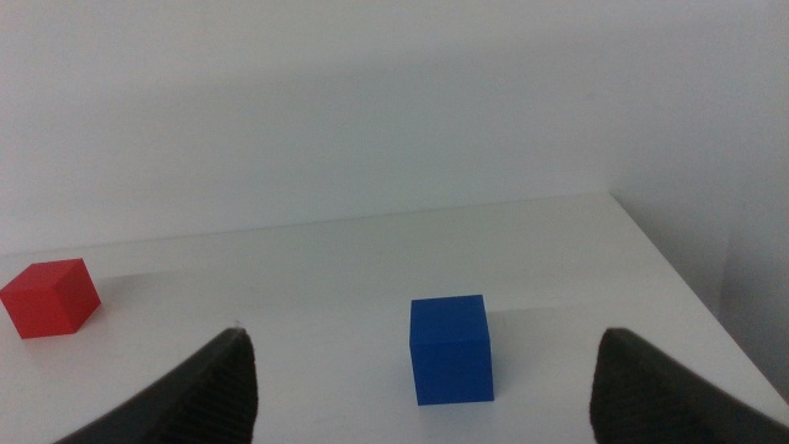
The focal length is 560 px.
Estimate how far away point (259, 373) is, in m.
0.419
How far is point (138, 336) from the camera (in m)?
0.488
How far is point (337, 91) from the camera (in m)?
0.613
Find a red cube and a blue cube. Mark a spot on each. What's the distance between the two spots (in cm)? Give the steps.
Red cube: at (51, 296), depth ~ 48.8 cm
Blue cube: at (450, 337), depth ~ 34.2 cm
Difference in the image plane ~ 33.4 cm
Depth difference = 48.8 - 34.2 = 14.6 cm
Total distance = sqrt(difference in the image plane**2 + depth difference**2) = sqrt(33.4**2 + 14.6**2) = 36.5 cm
